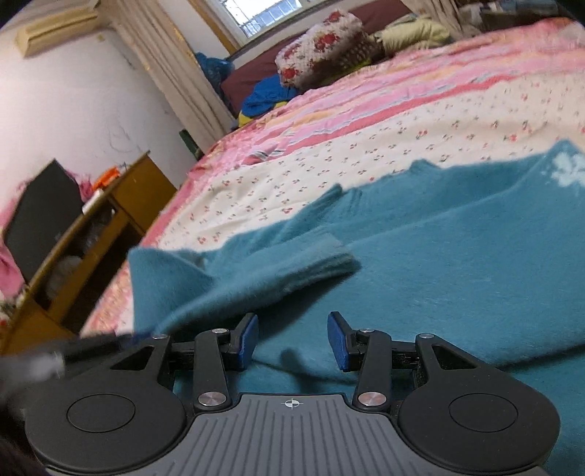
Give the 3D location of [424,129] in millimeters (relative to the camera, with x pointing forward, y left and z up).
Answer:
(325, -183, 176)

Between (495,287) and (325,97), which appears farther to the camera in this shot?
(325,97)

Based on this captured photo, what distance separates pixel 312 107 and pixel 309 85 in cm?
79.6

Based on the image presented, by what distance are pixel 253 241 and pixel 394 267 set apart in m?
0.177

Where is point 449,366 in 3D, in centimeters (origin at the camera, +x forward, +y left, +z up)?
(7.3, -5.0, -3.6)

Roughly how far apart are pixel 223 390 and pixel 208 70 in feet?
7.825

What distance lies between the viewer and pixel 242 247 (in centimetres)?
31.4

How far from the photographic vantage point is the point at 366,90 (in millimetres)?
587

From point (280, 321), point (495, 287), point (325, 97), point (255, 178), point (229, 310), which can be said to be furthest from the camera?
point (325, 97)

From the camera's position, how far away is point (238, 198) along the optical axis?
48.7cm

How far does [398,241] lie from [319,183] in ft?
0.682

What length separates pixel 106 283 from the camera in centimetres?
105.3

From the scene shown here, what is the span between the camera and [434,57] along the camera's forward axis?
0.547 metres

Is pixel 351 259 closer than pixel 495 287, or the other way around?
pixel 495 287

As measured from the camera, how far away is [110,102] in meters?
1.501

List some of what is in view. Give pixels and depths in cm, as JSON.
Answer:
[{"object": "wooden desk", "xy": [109, 219], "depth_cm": 108.2}]

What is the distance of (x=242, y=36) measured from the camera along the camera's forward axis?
1.740 metres

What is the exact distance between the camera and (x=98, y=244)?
99.5cm
